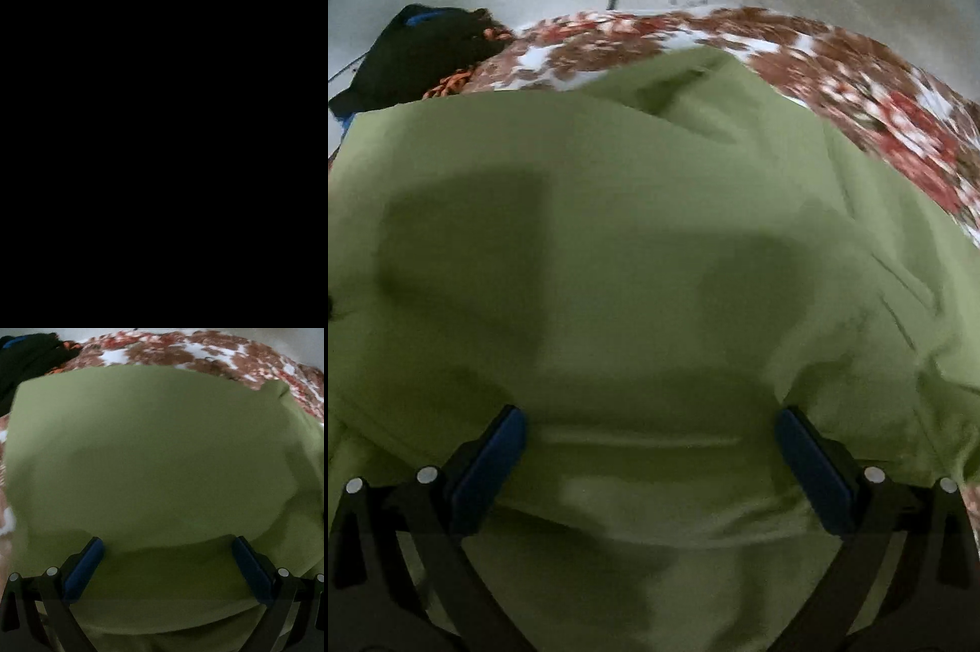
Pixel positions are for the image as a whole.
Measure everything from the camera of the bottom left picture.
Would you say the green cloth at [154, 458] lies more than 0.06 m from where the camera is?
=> yep
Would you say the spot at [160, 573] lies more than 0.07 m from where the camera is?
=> yep
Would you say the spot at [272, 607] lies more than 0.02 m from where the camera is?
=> yep
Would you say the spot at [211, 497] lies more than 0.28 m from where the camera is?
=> nope
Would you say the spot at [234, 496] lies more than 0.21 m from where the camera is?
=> nope
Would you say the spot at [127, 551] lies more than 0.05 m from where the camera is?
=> yep
